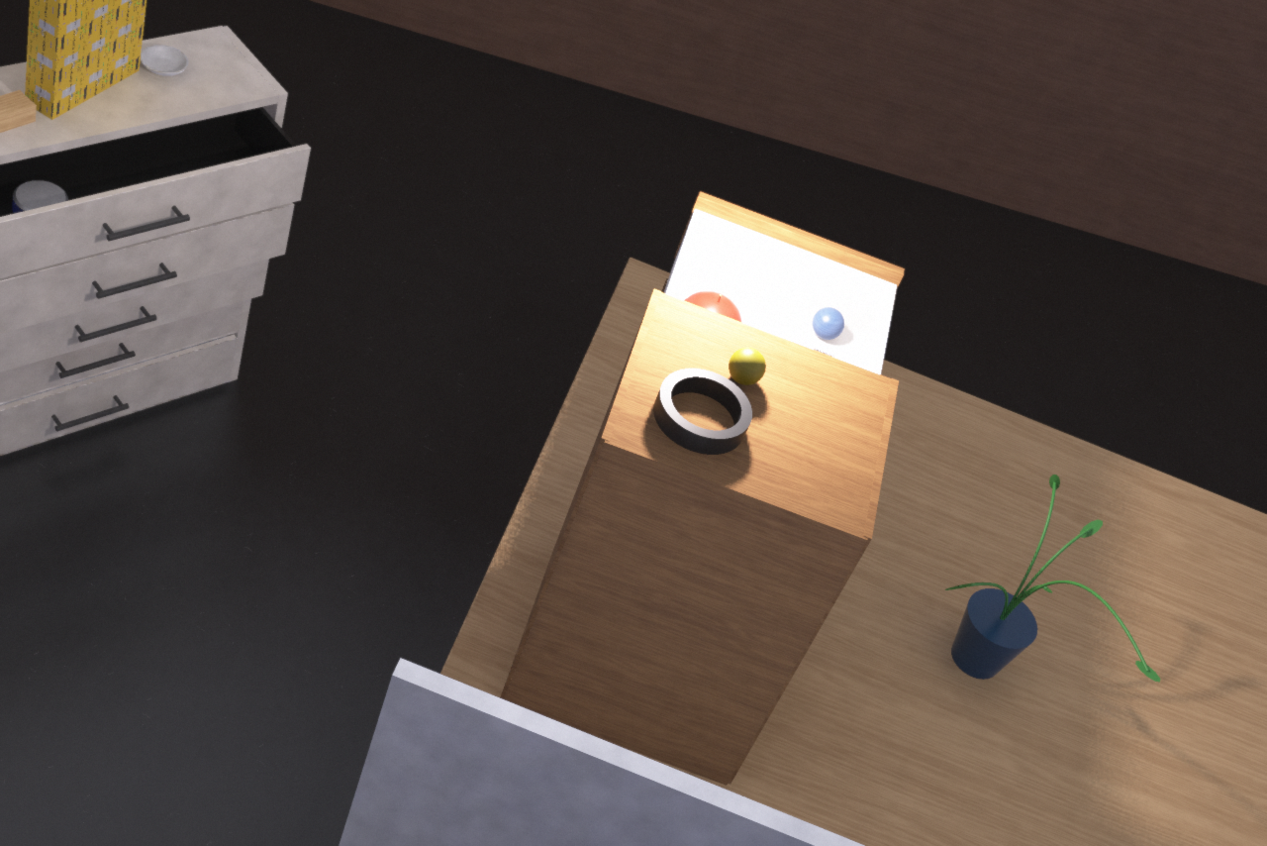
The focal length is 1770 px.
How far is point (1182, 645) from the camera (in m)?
2.462
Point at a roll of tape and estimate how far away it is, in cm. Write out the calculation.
Pixel: (692, 432)
Endpoints: (659, 392), (746, 431)
Size in the image = √((746 - 659)² + (431 - 392)²) = 95 px
True size ≈ 9.7 cm
Distance from the camera = focal length · true size / size in the image = 1770 · 9.7 / 95 = 180.7 cm
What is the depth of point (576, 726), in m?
2.069
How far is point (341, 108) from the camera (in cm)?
425.2
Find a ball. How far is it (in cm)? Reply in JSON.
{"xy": [746, 366], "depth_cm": 185.5}
